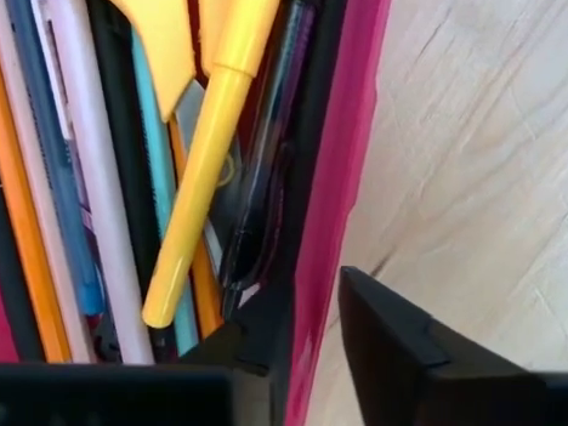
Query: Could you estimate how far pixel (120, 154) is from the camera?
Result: 4.5 inches
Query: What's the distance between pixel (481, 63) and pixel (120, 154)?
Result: 4.4 inches
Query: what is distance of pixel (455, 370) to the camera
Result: 2.2 inches
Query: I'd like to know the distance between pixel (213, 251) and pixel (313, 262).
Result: 1.3 inches
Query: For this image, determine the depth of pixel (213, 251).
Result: 4.7 inches
